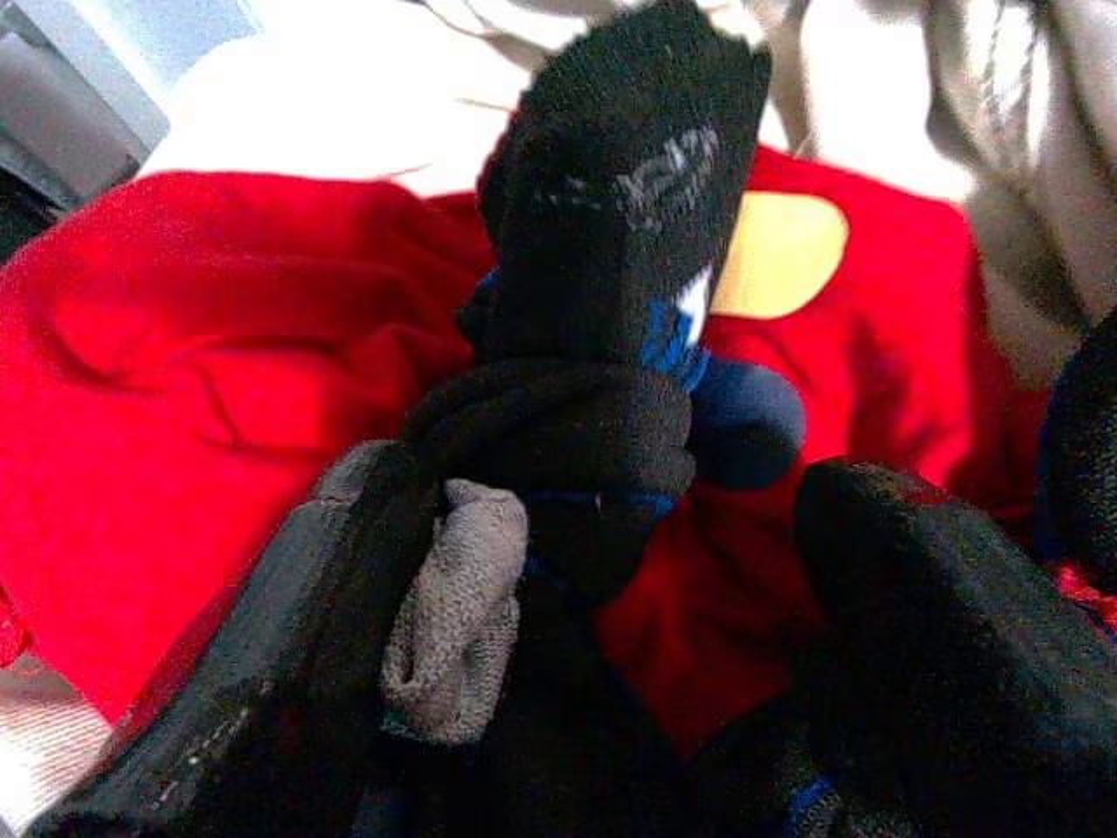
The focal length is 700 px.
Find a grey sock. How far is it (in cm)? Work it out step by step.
Position in the image: (458, 603)
Endpoints: (421, 741), (498, 489)
Size in the image = √((498 − 421)² + (741 − 489)²) = 264 px
Physical size ≈ 3.4 cm
Depth = focal length × physical size / size in the image = 700 × 3.4 / 264 = 9.0 cm
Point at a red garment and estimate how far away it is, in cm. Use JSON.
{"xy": [194, 367], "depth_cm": 11.7}
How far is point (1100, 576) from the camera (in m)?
0.076
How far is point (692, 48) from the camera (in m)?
0.100
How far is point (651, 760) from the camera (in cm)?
9.2
